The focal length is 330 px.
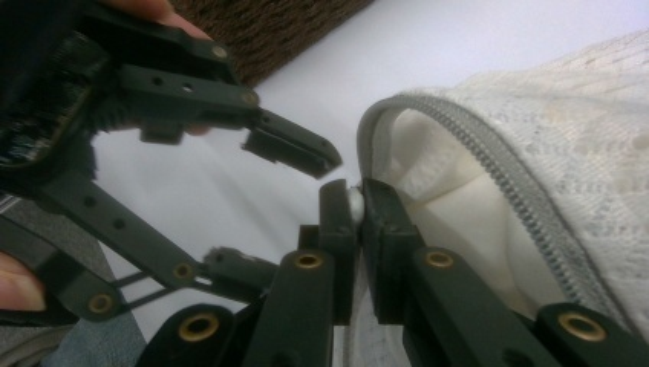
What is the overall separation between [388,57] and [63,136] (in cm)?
22.1

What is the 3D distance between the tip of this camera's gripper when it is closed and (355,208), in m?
0.020

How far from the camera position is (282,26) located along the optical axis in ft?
0.792

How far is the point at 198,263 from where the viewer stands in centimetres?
11.6

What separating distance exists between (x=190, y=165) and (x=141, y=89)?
5.21 inches

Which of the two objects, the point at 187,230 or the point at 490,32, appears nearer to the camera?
the point at 187,230

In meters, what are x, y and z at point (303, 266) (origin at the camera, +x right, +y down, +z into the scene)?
(-0.004, 0.017, 0.067)

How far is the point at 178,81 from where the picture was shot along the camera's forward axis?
4.63 inches

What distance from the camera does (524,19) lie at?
25.0 centimetres

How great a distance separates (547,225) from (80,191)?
0.390 feet

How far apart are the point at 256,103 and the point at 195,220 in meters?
0.108

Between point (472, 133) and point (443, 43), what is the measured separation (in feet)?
0.681

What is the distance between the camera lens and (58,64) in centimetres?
9.3

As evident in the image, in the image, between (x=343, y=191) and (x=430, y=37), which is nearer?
(x=343, y=191)

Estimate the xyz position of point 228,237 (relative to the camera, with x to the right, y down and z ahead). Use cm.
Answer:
(-5.9, 3.4, 20.7)

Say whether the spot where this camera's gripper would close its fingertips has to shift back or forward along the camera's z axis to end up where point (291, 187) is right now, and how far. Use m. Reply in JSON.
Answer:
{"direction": "forward", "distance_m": 0.106}

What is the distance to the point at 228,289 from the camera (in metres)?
0.122

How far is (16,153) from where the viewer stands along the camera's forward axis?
0.086m

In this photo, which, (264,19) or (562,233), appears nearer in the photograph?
(562,233)

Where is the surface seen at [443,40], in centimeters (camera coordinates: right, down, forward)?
(9.1, -11.0, 25.5)

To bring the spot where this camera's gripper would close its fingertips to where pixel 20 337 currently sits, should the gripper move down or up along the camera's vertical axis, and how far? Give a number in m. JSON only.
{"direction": "down", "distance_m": 0.135}

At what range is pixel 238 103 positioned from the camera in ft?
0.448

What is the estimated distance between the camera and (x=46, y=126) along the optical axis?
0.292ft

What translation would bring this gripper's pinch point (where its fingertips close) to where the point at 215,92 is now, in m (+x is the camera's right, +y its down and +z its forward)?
(-0.052, -0.042, 0.018)

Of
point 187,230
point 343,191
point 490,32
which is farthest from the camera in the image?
point 490,32

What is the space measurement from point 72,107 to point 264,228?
0.422 ft

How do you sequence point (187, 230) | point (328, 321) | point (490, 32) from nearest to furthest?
point (328, 321), point (187, 230), point (490, 32)
